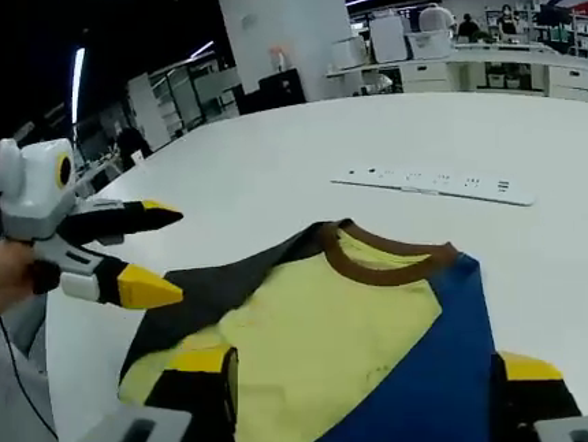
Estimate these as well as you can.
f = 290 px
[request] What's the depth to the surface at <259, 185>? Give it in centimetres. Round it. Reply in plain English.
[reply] The camera sees the surface at <259, 185> at a depth of 54 cm.
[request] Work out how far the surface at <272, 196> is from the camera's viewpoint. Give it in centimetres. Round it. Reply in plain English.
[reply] The surface at <272, 196> sits 48 cm from the camera.
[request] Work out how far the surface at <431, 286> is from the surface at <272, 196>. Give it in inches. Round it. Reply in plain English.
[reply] The Euclidean distance from the surface at <431, 286> to the surface at <272, 196> measures 12 in.
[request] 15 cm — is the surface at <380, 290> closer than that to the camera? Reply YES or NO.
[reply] NO.
